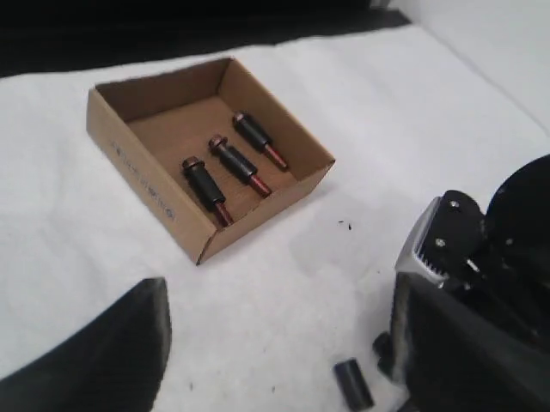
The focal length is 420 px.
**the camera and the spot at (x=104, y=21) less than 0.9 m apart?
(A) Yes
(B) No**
A

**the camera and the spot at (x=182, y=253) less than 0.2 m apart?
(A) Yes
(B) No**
B

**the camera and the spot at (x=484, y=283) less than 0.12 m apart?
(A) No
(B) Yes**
A

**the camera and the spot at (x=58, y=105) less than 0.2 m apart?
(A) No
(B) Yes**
A

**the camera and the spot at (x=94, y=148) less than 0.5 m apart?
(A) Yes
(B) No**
A

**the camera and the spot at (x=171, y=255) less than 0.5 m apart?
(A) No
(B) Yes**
B

